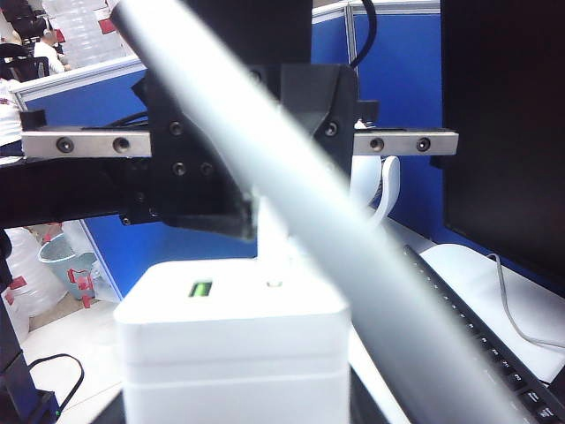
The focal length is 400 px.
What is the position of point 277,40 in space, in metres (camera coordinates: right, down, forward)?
(-0.004, -0.066, 0.155)

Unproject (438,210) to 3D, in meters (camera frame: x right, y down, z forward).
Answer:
(0.286, 0.000, 0.763)

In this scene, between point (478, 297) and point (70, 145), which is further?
point (478, 297)

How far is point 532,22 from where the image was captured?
354 millimetres

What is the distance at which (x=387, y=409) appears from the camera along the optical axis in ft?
1.639

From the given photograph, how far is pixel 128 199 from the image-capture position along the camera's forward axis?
270 mm

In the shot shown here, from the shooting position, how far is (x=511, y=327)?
0.572 metres

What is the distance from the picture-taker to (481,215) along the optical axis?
0.507 metres

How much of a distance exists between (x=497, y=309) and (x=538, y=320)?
0.173 ft

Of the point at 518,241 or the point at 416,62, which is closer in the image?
the point at 518,241

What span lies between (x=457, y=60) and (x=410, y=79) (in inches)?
11.31

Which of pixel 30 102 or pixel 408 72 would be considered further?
pixel 408 72

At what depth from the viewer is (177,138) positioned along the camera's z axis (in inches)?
5.68

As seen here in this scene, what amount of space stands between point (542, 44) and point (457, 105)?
113 mm

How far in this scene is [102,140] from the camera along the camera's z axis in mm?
181

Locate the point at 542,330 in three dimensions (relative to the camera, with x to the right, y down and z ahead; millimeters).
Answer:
(352, 166, 556)

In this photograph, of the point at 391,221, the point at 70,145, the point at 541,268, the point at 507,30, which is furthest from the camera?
the point at 391,221

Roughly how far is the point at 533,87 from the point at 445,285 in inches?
12.73

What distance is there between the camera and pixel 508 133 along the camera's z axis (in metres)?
0.422

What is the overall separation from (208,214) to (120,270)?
26.06 inches

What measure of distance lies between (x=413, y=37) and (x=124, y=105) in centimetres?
47.7

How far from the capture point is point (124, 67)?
58.7cm

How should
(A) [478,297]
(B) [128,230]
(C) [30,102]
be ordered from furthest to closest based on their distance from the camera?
1. (B) [128,230]
2. (A) [478,297]
3. (C) [30,102]
